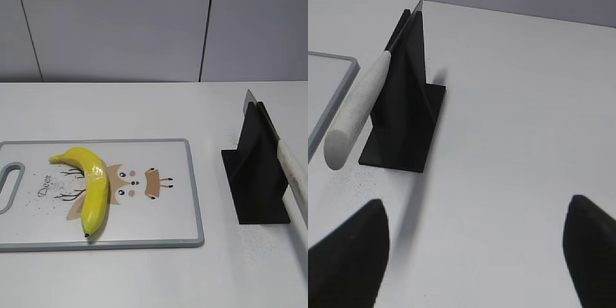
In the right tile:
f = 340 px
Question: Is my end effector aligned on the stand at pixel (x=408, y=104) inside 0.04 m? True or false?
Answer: false

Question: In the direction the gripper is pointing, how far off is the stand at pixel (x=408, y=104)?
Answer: 11.7 in

